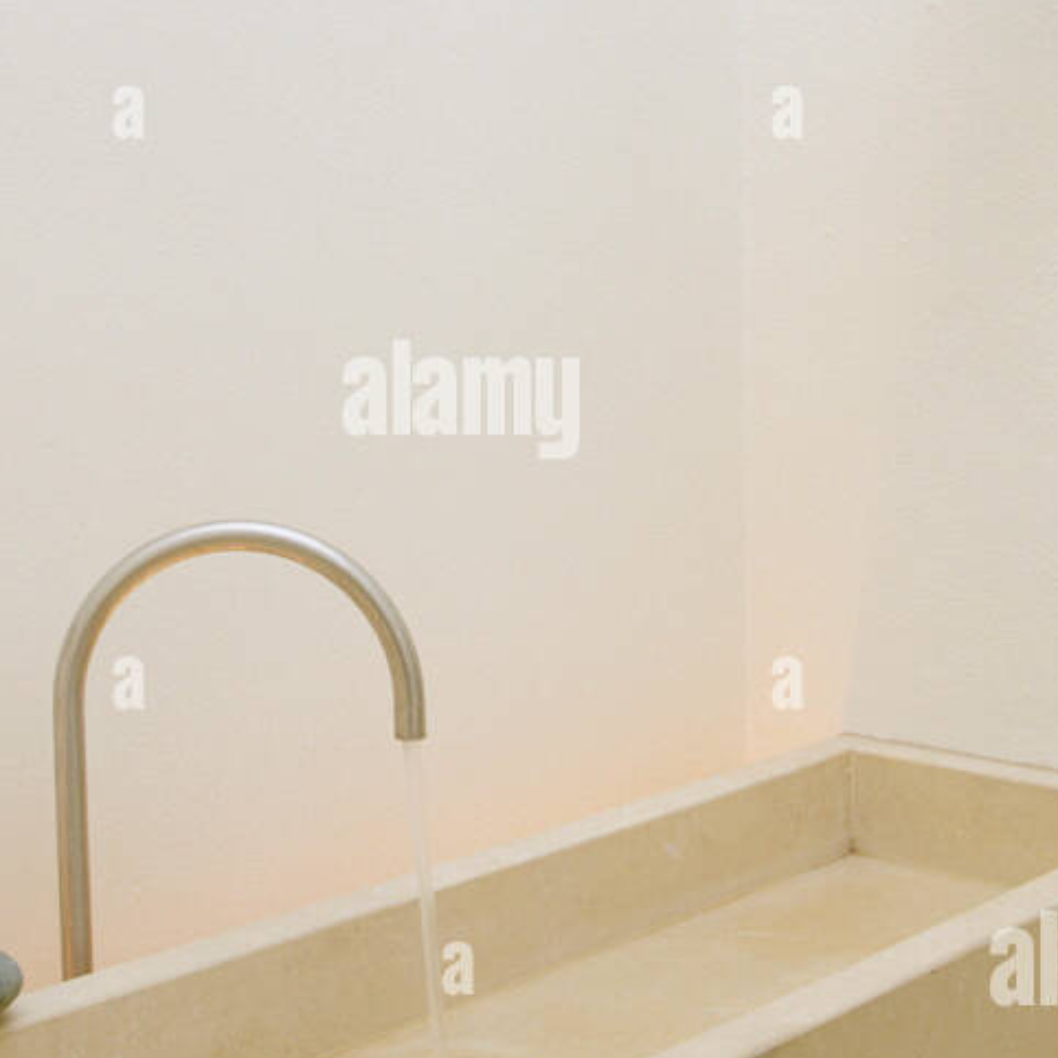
the curved chrome faucet at <86, 650>, width
A: 9 centimetres B: 20 centimetres
B: 20 centimetres
i need the depth for the curved chrome faucet at <86, 650>
A: 733 centimetres B: 159 centimetres C: 341 centimetres
B: 159 centimetres
